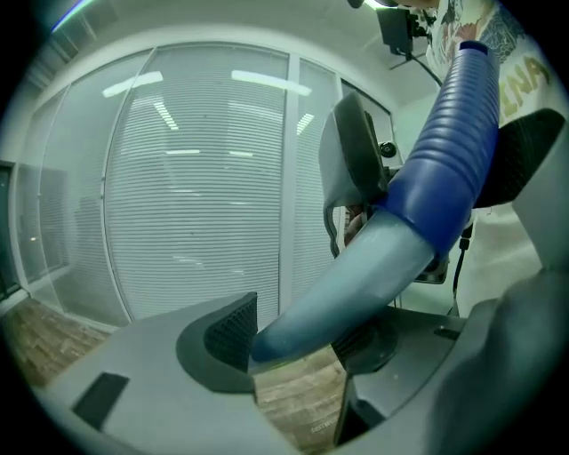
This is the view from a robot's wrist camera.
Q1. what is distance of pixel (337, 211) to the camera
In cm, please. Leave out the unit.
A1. 107.9

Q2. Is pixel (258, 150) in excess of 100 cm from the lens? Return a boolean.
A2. False

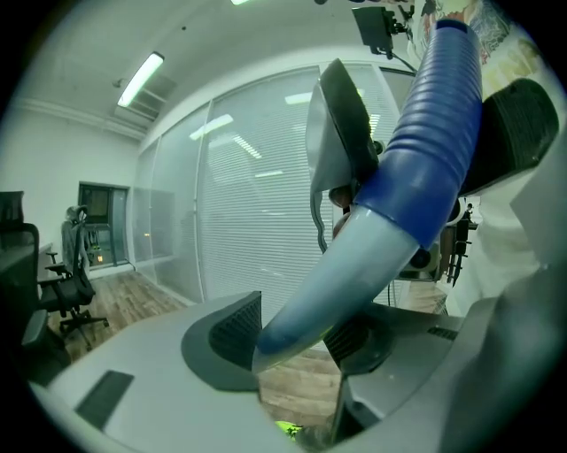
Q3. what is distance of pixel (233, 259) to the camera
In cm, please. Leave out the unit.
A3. 106.8

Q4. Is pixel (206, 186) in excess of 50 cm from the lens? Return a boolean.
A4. True

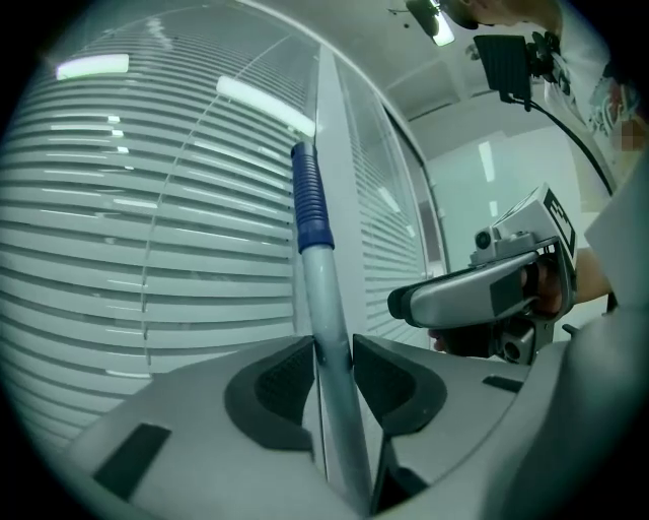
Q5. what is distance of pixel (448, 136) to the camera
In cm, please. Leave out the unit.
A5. 112.6

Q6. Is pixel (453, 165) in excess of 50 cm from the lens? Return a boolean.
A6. True

